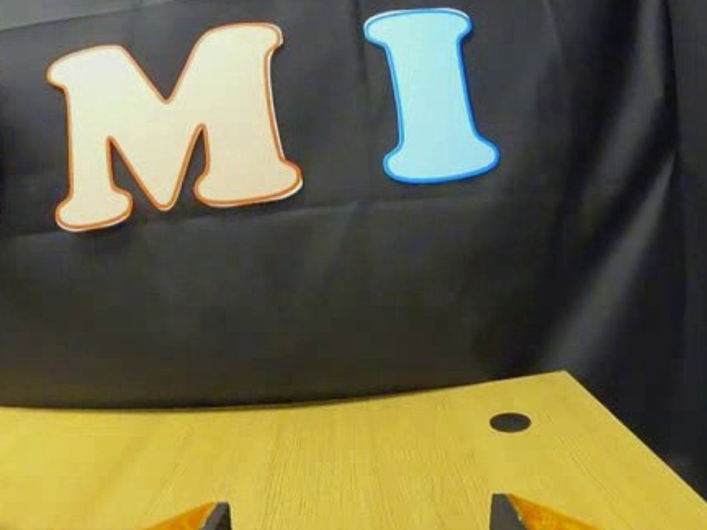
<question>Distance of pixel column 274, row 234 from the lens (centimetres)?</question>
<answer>Approx. 72.7 centimetres</answer>
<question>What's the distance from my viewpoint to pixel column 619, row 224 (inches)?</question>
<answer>Approx. 30.9 inches</answer>
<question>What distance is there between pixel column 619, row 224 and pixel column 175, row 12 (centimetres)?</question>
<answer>Approx. 79.9 centimetres</answer>
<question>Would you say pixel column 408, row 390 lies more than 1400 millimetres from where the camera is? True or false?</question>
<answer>False</answer>
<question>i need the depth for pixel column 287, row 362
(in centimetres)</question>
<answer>Approx. 76.2 centimetres</answer>
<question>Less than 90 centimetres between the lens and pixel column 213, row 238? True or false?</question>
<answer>True</answer>
